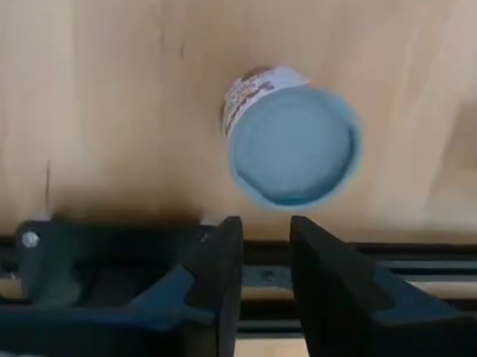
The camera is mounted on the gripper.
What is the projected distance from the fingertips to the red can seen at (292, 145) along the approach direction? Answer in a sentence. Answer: Looking down the gripper's axis, the fingertips are behind the red can seen at (292, 145) by 80 mm.
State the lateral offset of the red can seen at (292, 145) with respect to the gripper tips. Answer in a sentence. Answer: Measured left/right from the fingertips, the red can seen at (292, 145) sits 20 mm to the right.
